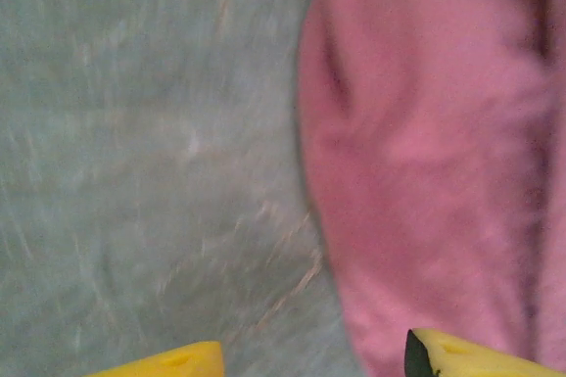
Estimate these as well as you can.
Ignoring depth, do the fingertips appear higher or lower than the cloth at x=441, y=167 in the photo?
lower
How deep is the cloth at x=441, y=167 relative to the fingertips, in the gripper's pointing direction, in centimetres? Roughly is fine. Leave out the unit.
9
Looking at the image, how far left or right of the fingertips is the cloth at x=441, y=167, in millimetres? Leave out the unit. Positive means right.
+56
